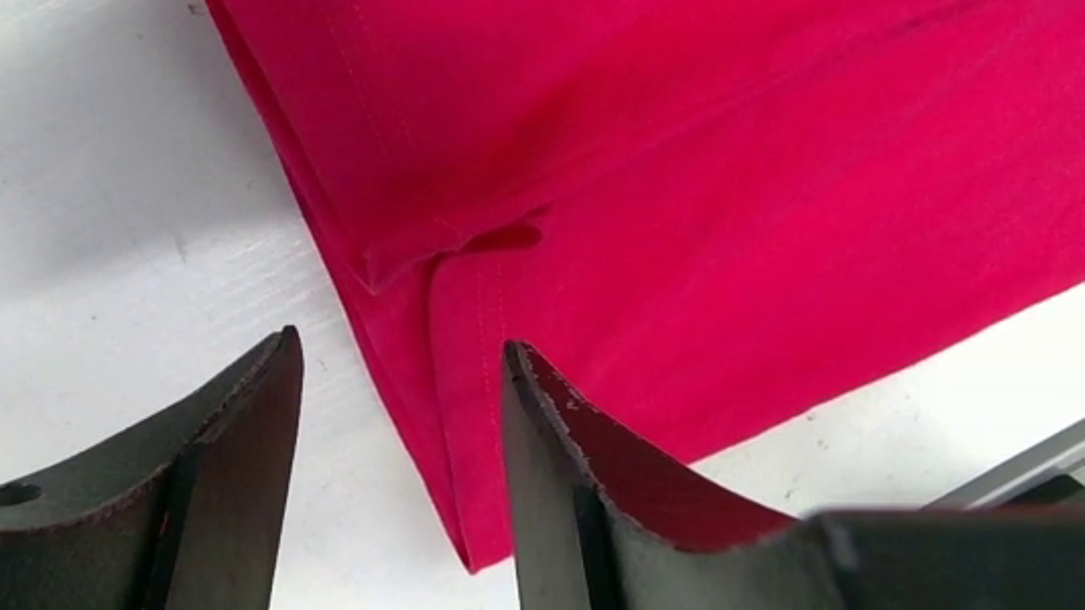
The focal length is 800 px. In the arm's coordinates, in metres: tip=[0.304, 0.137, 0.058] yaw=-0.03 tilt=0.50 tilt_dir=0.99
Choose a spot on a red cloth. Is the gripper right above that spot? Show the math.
Red cloth: pixel (671, 78)
Spot straight below the gripper: (365, 276)
Error right in the image: about 0.078 m
Error up in the image: about 0.037 m
Image right, in the arm's axes = (cos(yaw), sin(yaw)) = (cos(-0.03), sin(-0.03)) = (1.000, -0.030)
Image up, in the arm's axes = (-sin(yaw), cos(yaw)) = (0.030, 1.000)
Move = error right * image right + error up * image up = 0.078 * (1.000, -0.030) + 0.037 * (0.030, 1.000) = (0.079, 0.035) m
Target = tip + move = (0.304, 0.137) + (0.079, 0.035) = (0.383, 0.172) m
Length of the move = sqrt(0.079^2 + 0.035^2) = 0.086 m
Lined up (within 0.02 m)? 0.086 >= 0.02, so no
